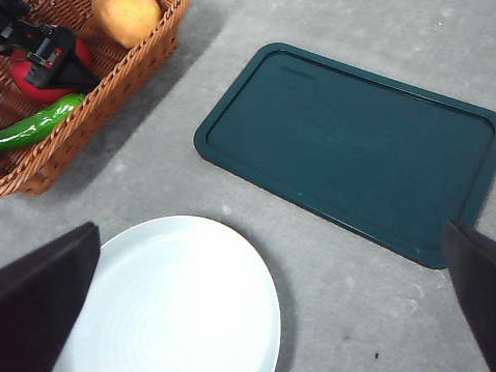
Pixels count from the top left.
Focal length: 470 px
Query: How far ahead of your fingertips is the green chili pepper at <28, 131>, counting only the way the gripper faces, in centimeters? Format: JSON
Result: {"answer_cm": 33.3}
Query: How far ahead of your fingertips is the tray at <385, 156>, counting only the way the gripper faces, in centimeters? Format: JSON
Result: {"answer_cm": 28.6}
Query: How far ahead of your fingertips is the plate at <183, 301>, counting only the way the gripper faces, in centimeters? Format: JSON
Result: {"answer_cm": 19.9}
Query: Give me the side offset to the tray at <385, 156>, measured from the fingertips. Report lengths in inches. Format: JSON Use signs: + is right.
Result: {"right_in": 4.1}
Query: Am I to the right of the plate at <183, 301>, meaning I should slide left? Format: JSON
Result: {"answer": true}
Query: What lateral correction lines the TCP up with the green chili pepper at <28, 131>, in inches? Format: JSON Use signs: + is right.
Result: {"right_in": -9.6}
